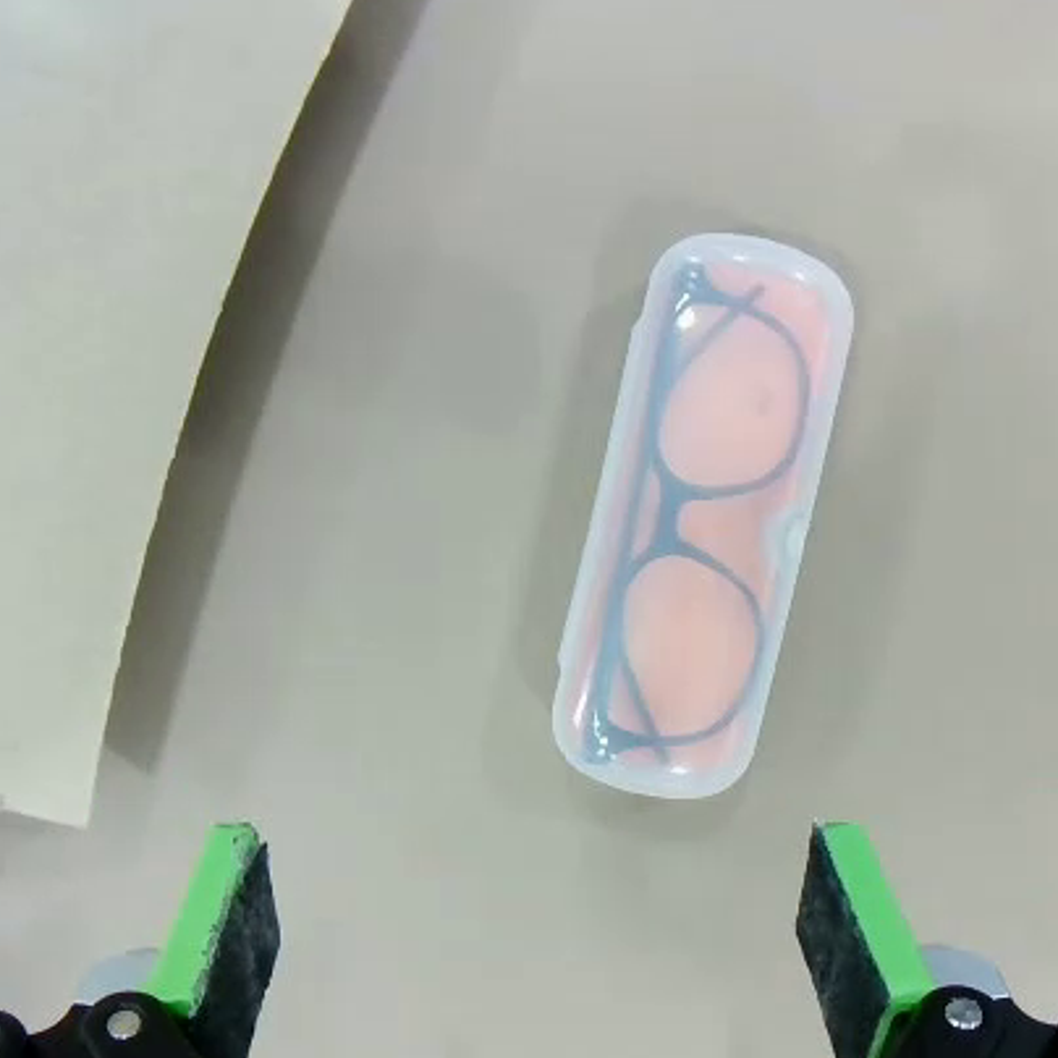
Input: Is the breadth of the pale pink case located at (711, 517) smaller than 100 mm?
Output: Yes.
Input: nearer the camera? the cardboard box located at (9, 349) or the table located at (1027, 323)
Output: cardboard box
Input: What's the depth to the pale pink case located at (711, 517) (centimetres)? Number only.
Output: 28.4
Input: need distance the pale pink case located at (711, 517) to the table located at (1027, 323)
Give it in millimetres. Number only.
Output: 125
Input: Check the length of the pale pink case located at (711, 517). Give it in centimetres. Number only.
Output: 17.5
